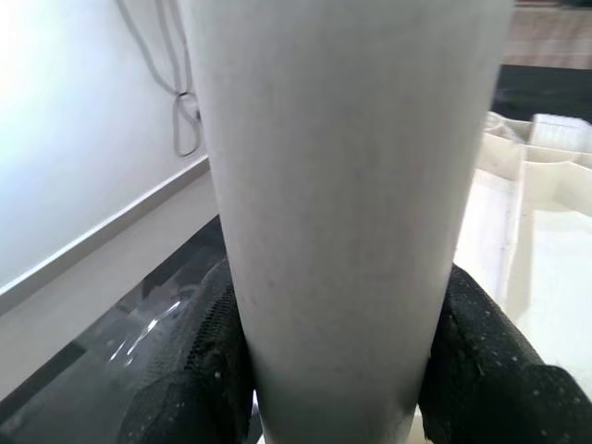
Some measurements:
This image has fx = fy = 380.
> The spot at pixel (319, 114) from the leg seen at (342, 185), distance?
10 mm
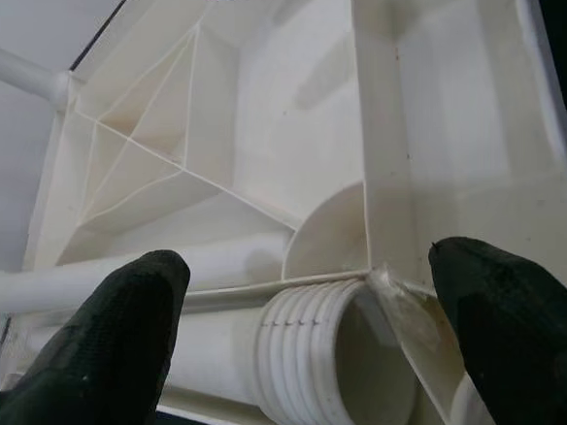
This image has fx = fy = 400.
> The spot at pixel (446, 34) from the spot at pixel (164, 312), distance?
a. 164 mm
b. 98 mm
c. 275 mm
d. 58 mm
a
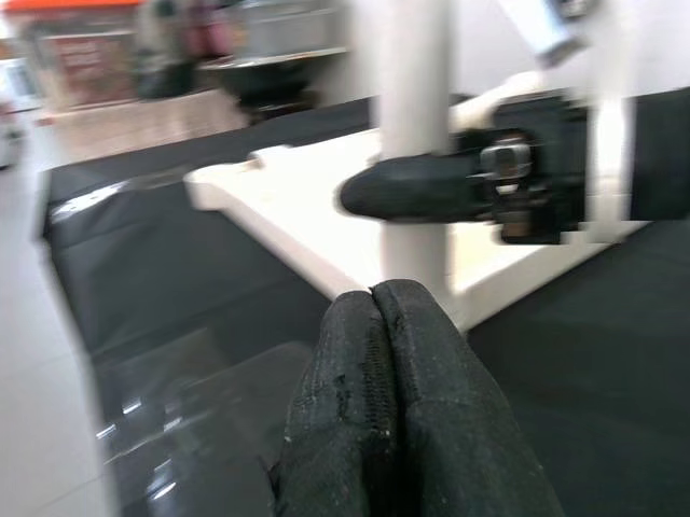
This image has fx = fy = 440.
> The spot at pixel (118, 313) from the standing leg seen at (414, 129), distance?
a. 140 mm
b. 253 mm
b
